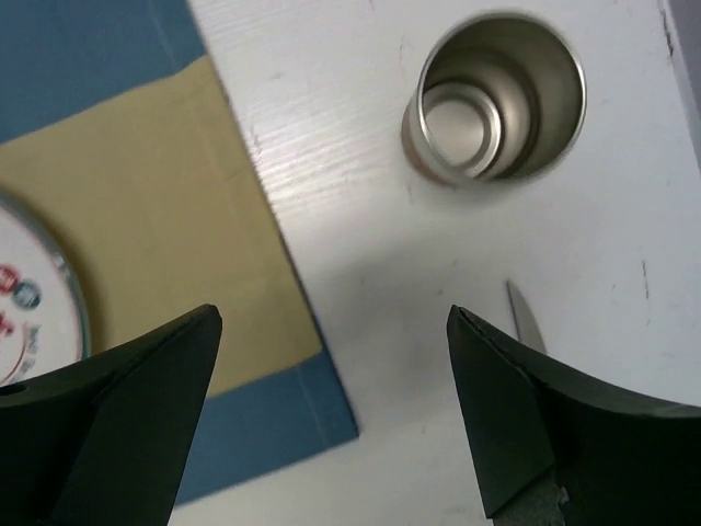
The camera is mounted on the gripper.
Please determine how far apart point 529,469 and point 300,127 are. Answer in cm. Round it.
23

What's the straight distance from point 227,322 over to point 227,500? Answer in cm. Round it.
13

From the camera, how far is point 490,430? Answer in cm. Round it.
11

